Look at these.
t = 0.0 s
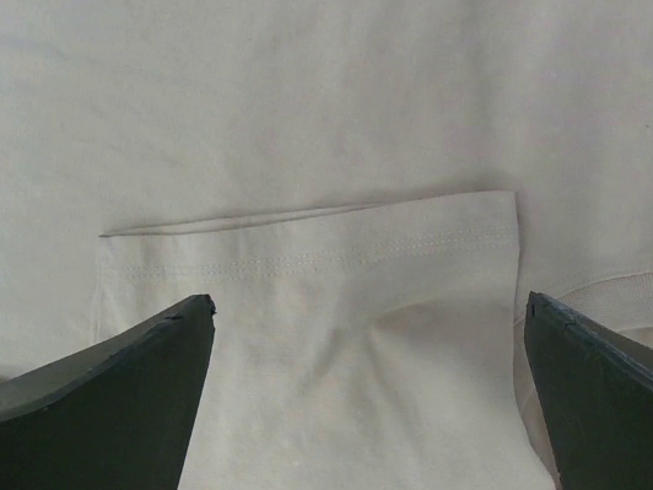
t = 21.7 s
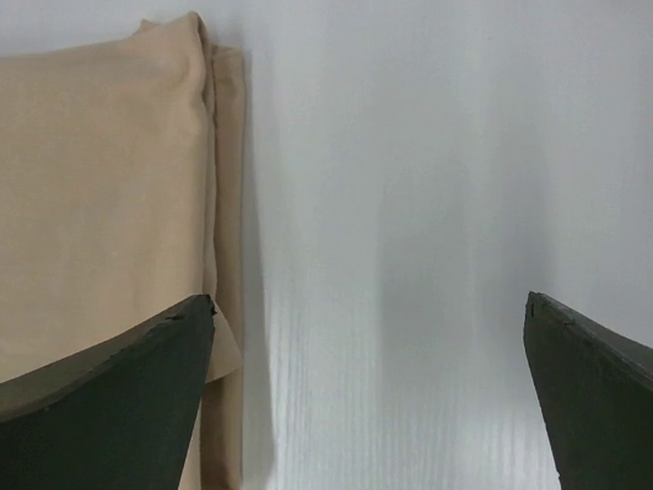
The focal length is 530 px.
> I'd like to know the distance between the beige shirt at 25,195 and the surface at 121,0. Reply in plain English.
Just about 11.3 centimeters.
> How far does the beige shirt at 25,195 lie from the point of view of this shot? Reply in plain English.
Close to 28.4 centimeters.
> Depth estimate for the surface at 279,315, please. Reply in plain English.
About 24.7 centimeters.
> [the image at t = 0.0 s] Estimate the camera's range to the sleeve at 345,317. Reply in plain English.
About 22.2 centimeters from the camera.
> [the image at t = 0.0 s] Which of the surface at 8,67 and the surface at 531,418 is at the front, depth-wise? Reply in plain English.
The surface at 531,418 is closer.
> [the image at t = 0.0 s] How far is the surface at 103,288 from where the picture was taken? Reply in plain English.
Approximately 24.7 centimeters.
